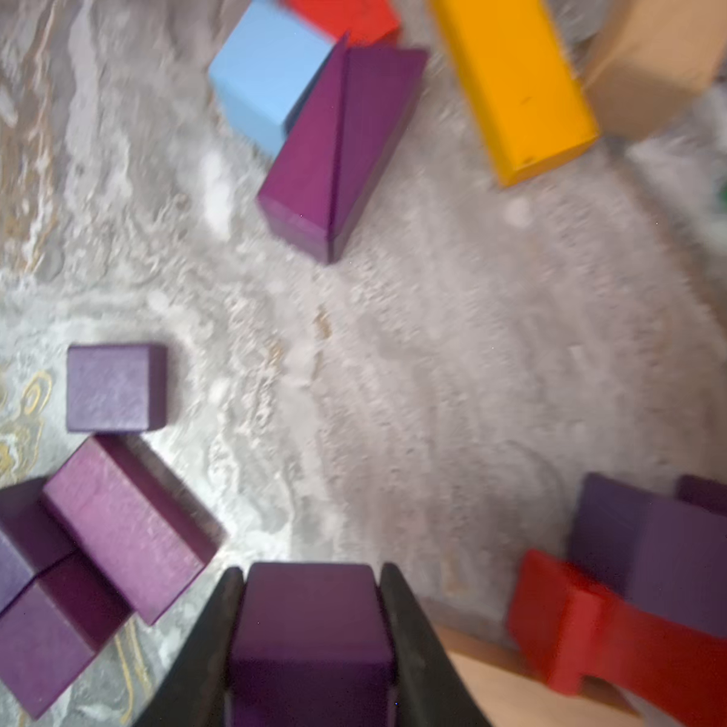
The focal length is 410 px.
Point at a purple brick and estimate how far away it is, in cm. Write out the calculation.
Pixel: (124, 518)
Endpoints: (68, 459), (185, 589)
Size in the image = √((185 - 68)² + (589 - 459)²) = 175 px
Actual size ≈ 5.9 cm
Depth = focal length × actual size / size in the image = 410 × 5.9 / 175 = 13.8 cm
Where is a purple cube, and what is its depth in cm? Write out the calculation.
Pixel: (310, 667)
Endpoints: (232, 644), (391, 644)
Size in the image = 391 - 232 = 159 px
Actual size ≈ 2.8 cm
Depth = focal length × actual size / size in the image = 410 × 2.8 / 159 = 7.2 cm
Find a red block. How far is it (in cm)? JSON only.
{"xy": [706, 677], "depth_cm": 11.7}
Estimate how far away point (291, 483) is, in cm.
15.2
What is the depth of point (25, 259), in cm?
16.4
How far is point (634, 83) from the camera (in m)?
0.128
